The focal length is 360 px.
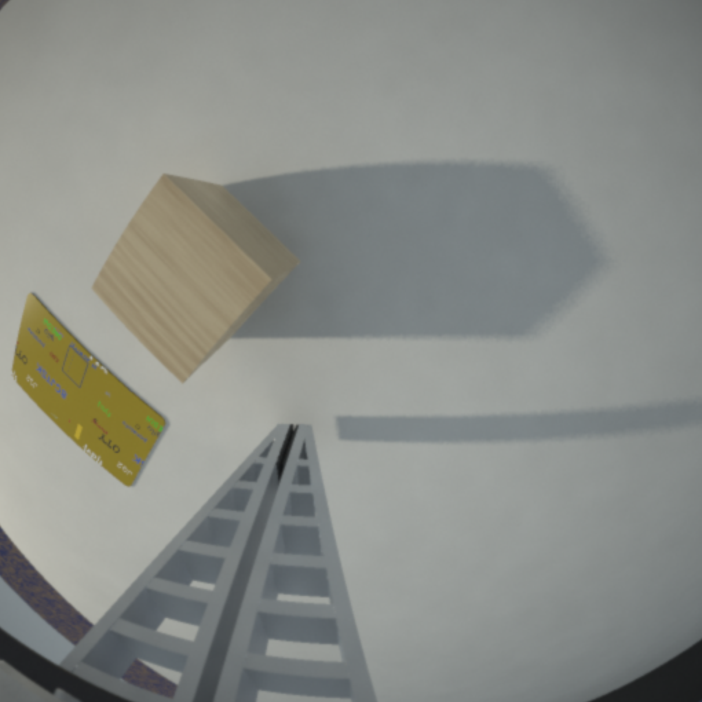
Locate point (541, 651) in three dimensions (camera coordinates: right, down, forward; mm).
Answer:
(166, 265, 204)

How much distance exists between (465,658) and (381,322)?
27.8 centimetres

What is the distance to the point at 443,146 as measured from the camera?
0.293 ft

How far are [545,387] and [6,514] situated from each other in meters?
0.37

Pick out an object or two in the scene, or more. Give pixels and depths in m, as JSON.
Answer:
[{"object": "cube", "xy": [190, 271], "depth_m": 0.070}, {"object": "card", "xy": [83, 395], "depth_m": 0.123}]

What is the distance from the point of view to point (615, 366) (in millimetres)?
111

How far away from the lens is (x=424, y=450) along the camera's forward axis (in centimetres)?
12.4

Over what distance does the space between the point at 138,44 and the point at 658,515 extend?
1.101ft

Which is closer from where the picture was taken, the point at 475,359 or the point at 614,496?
the point at 475,359

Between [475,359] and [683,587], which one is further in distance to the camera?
[683,587]

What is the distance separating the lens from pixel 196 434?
0.13 meters

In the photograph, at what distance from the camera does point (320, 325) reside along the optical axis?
109 mm

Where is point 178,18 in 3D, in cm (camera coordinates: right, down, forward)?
(-5.9, -11.1, 7.3)

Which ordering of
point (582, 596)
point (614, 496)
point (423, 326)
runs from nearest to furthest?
point (423, 326)
point (614, 496)
point (582, 596)

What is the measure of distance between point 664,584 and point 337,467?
32.3 cm

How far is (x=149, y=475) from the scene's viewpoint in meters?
0.14

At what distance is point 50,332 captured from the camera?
0.11m

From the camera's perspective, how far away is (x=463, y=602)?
0.534ft
